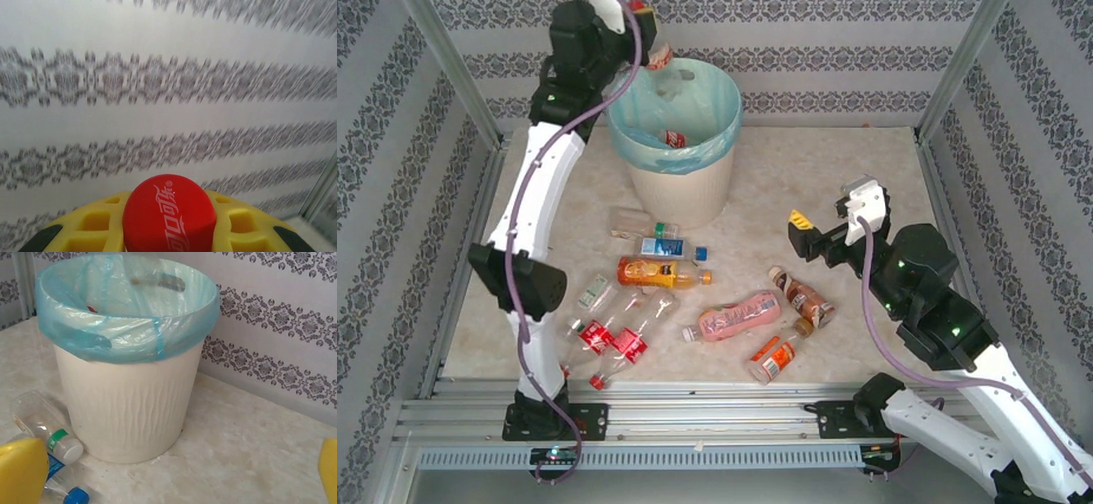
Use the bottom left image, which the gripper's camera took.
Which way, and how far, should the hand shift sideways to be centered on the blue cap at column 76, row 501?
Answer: My estimate is 14.9 centimetres left.
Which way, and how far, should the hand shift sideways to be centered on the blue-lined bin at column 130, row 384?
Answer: My estimate is 6.9 centimetres left.
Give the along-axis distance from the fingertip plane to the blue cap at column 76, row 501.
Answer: About 20.5 centimetres, forward only.
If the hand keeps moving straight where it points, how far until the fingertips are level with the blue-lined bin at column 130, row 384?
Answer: 26.6 centimetres or so.
